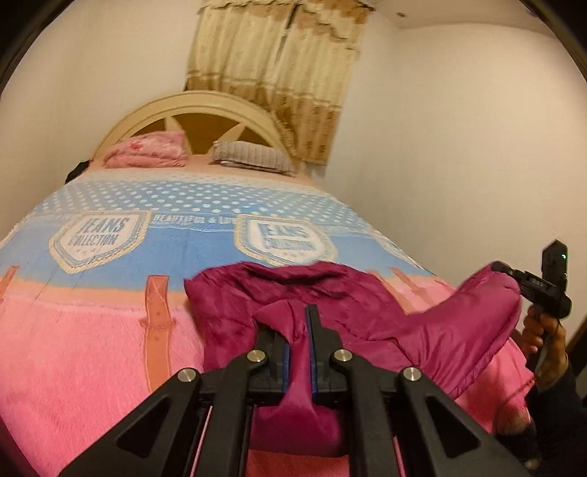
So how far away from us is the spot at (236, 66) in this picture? 1279 mm
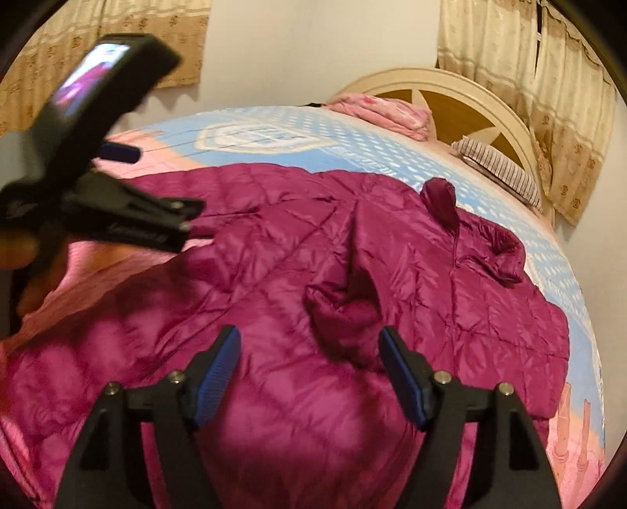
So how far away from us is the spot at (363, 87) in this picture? 1389 mm
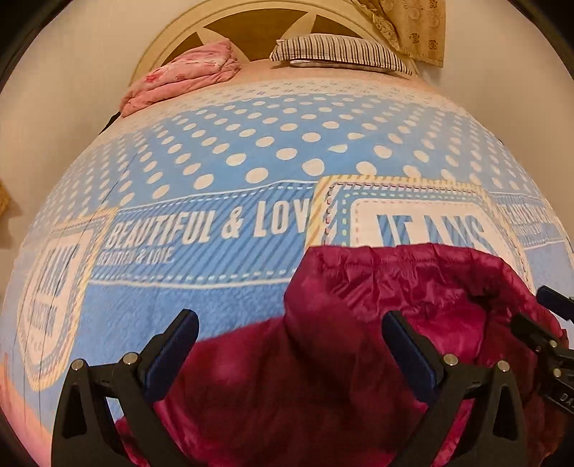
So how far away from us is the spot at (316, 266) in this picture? 137 mm
